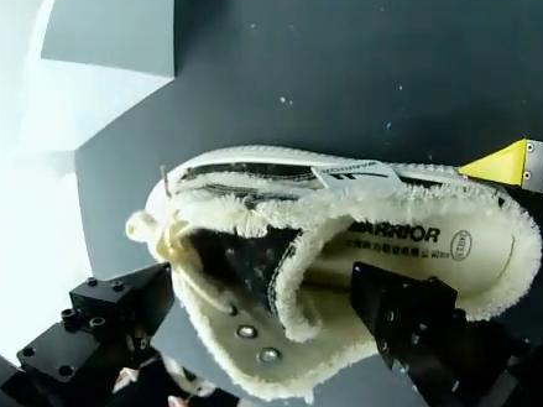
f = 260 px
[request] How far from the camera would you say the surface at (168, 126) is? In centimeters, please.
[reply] The depth is 24.4 centimeters.
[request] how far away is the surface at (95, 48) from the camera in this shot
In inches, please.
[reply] The camera is 6.0 inches from the surface at (95, 48).
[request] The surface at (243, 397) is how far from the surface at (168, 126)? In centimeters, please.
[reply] The distance is about 33.1 centimeters.
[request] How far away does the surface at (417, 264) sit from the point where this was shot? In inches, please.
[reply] It's 4.8 inches away.
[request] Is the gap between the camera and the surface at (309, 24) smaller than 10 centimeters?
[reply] No.
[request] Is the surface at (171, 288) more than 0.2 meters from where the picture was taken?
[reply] No.
